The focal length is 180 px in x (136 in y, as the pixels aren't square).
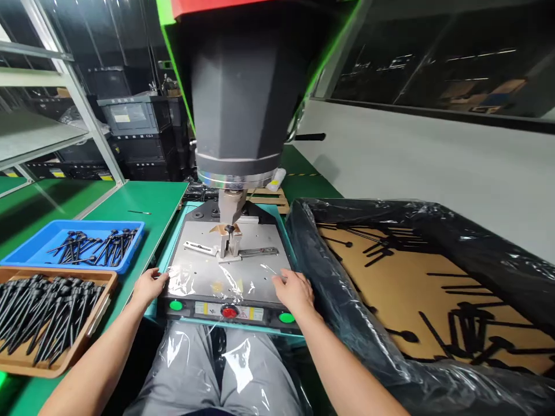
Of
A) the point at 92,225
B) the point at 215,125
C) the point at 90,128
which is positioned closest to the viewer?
the point at 215,125

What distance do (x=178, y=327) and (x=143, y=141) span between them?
4.779ft

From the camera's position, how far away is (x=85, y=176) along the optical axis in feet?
3.633

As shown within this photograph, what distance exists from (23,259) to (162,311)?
49.6 centimetres

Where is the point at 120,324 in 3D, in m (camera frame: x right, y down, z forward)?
(-0.295, 0.317, 0.273)

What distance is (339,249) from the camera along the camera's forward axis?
813 mm

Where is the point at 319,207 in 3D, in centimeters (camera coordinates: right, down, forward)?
(14.7, -0.1, 82.7)

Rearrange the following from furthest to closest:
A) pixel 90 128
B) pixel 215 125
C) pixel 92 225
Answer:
pixel 90 128, pixel 92 225, pixel 215 125

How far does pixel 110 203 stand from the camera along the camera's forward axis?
34.93 inches

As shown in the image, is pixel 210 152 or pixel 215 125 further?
pixel 210 152

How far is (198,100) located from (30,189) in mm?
1469

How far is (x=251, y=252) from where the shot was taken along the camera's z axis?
2.001 ft

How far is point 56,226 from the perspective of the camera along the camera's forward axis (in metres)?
0.430

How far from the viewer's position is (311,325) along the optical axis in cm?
41.3

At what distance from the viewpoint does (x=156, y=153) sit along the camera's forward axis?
118.7 centimetres

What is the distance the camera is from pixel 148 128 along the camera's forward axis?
1.056 m

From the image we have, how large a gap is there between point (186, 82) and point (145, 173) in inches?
56.26

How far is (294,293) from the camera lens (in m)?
0.466

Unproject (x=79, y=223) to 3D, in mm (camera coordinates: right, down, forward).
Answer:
(-725, 84, 466)

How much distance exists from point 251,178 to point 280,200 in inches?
72.58

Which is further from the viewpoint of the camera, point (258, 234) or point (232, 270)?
point (258, 234)

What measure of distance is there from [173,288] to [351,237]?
702 millimetres
